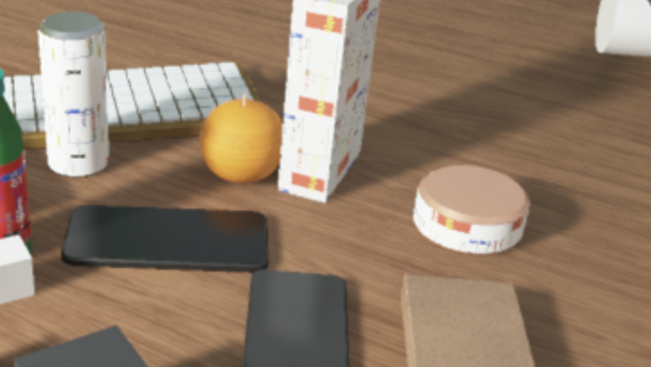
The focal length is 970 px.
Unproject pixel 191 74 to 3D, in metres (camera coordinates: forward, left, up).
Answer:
(0.969, 0.134, 0.110)

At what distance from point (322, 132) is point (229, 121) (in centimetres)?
7.7

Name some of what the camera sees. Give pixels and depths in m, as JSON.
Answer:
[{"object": "can", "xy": [74, 92], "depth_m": 0.770}]

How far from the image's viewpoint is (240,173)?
2.636 feet

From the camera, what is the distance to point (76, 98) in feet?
2.535

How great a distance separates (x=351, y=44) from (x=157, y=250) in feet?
0.724

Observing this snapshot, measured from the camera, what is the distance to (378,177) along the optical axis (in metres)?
0.862

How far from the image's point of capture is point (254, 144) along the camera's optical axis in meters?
0.793

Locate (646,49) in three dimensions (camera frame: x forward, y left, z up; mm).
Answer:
(964, -295, 124)

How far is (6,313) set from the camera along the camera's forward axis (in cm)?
65.5

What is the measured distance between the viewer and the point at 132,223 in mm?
750

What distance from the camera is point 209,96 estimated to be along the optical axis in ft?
3.057

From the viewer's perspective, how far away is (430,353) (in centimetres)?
63.6
